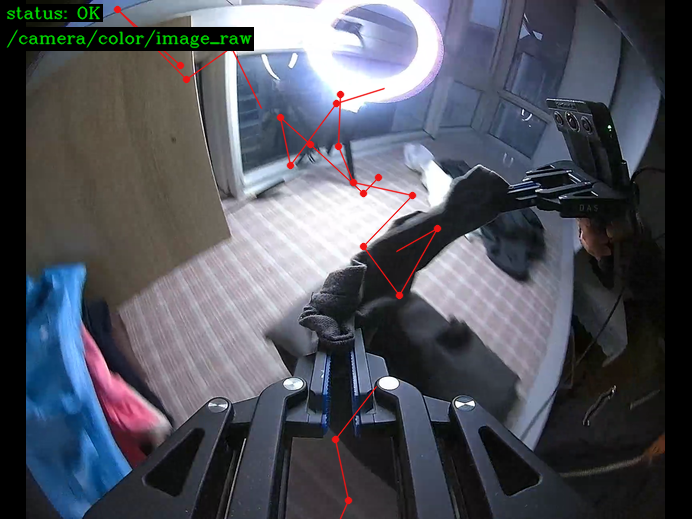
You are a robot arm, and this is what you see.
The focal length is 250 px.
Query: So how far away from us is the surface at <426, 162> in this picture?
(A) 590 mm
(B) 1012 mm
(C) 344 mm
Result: A
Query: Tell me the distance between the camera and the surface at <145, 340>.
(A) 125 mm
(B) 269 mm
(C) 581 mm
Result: B
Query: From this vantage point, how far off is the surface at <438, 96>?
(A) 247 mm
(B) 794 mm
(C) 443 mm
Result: B
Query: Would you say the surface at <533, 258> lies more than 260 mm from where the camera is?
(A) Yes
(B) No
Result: A
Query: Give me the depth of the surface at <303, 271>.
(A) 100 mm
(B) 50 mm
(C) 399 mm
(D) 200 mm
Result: C
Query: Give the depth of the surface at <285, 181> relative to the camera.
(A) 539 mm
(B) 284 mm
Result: A
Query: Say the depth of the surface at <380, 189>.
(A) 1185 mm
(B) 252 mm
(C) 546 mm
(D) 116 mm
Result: C
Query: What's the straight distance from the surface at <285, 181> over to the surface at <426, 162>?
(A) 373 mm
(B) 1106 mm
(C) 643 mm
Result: A
